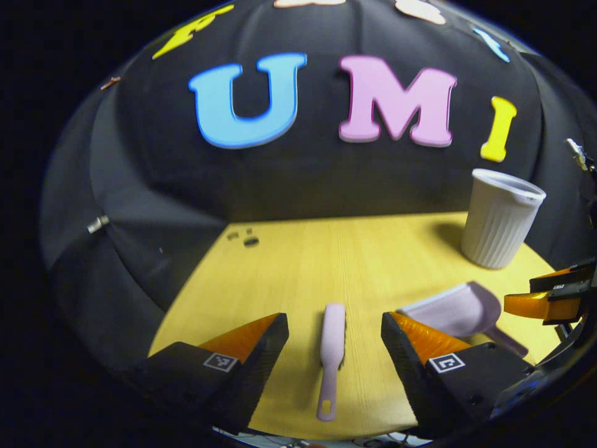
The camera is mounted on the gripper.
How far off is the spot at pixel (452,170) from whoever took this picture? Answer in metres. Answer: Roughly 0.521 m
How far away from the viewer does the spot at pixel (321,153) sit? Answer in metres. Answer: Roughly 0.559 m
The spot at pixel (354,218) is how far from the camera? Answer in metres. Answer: Roughly 0.715 m
